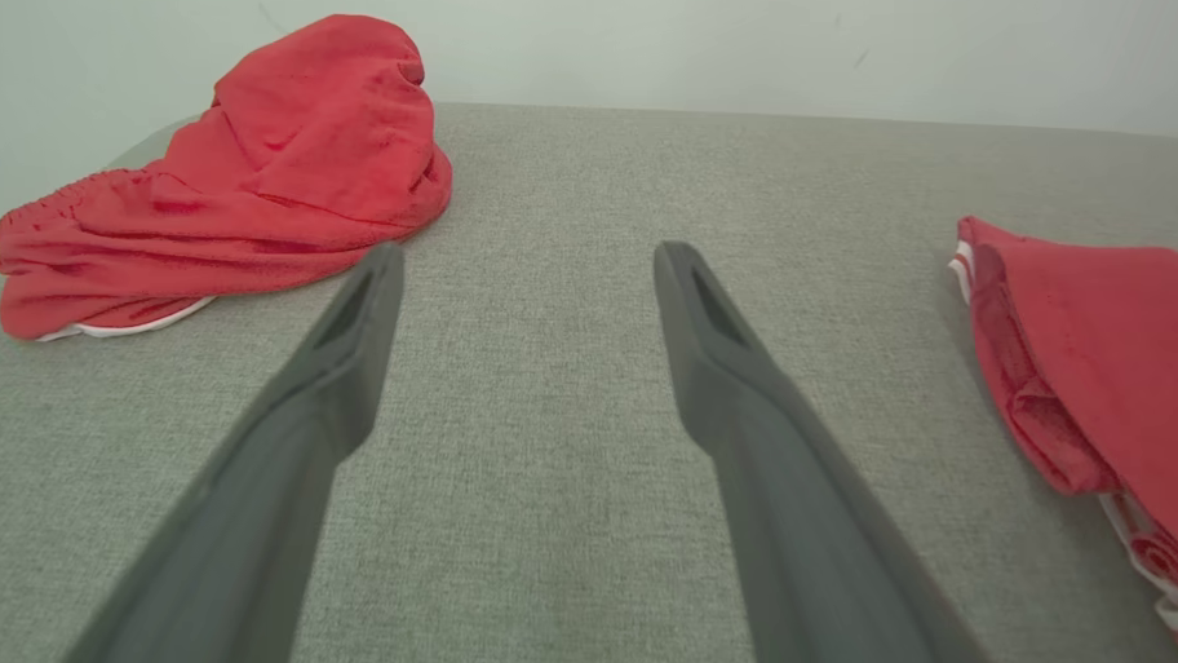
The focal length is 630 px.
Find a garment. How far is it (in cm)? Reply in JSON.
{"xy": [305, 175], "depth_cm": 28.1}
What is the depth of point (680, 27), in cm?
60.1
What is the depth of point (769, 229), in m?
0.308
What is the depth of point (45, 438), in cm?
22.2
